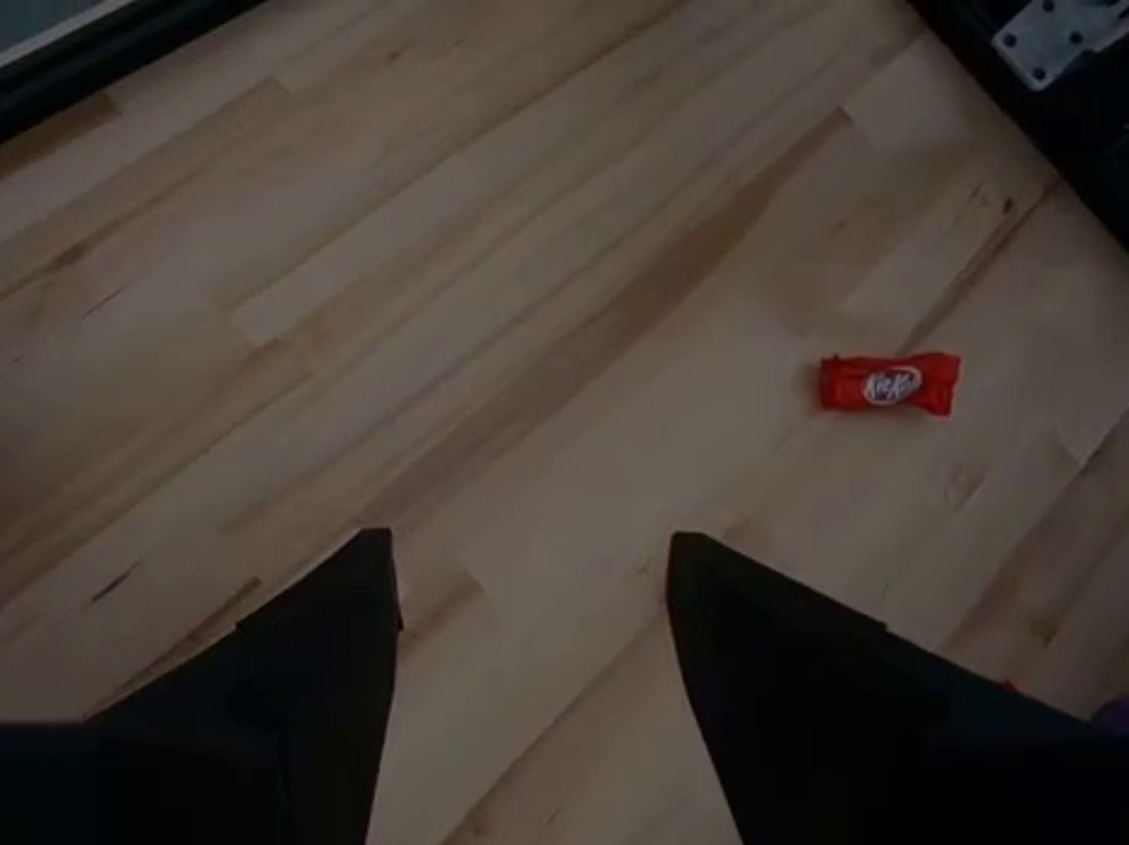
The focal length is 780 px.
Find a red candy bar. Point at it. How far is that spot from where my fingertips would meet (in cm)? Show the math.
Where the fingertips would meet: pixel (543, 575), depth ~ 11.0 cm
Red candy bar: pixel (863, 382), depth ~ 44.5 cm
Ahead = object depth - fingertip depth = 44.5 - 11.0 = 33.5 cm
Right of the fingertips ~ 21.5 cm
Down from the fingertips ~ -5.2 cm
Straight-line distance = sqrt(ahead**2 + right**2 + down**2) = sqrt(33.5**2 + 21.5**2 + (-5.2)**2) = 40.1 cm
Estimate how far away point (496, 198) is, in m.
0.431
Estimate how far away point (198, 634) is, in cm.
34.5
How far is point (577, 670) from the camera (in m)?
0.385
